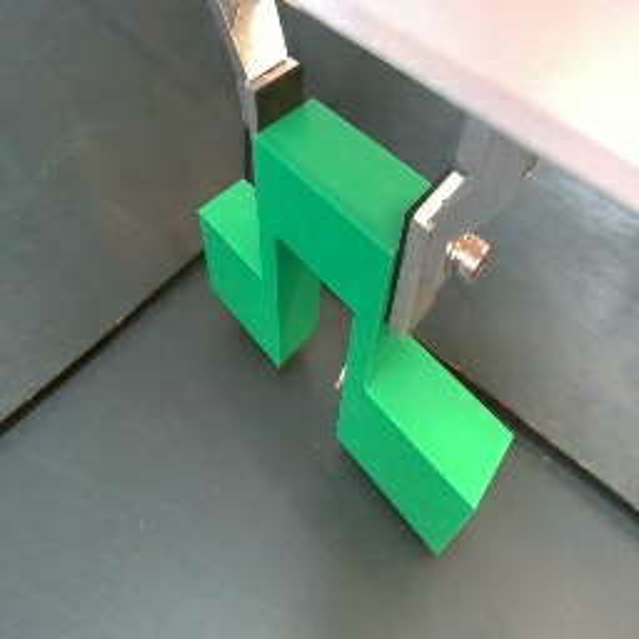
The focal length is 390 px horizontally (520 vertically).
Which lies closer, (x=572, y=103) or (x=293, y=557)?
(x=572, y=103)

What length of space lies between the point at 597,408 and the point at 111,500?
0.781 feet

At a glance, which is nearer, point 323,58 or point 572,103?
point 572,103

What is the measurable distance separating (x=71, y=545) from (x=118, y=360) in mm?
80

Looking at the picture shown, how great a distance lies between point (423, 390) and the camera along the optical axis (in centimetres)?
16.9

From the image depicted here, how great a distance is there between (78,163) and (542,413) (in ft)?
0.898

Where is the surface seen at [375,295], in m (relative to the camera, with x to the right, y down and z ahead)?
(0.022, -0.007, 0.134)

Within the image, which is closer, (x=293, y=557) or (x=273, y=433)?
(x=293, y=557)

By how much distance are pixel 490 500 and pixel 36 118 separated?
28.3cm

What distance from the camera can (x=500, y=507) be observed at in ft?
0.621

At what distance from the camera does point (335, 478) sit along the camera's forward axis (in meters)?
0.196

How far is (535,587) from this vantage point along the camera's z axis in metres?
0.172

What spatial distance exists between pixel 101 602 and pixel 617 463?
23.9 centimetres

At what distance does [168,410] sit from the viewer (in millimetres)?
214

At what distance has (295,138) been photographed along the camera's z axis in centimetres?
14.9

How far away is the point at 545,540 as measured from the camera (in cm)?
18.2

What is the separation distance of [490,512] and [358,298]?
0.370ft

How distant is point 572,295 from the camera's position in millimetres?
193

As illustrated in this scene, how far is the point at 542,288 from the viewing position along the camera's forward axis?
0.653 ft

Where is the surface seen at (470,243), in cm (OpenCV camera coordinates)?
(4.5, -1.7, 11.0)

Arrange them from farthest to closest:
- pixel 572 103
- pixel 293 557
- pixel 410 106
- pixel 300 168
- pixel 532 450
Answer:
1. pixel 410 106
2. pixel 532 450
3. pixel 293 557
4. pixel 300 168
5. pixel 572 103

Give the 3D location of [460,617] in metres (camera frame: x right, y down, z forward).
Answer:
(0.064, 0.095, 0.166)

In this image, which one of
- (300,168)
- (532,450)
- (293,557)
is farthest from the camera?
(532,450)
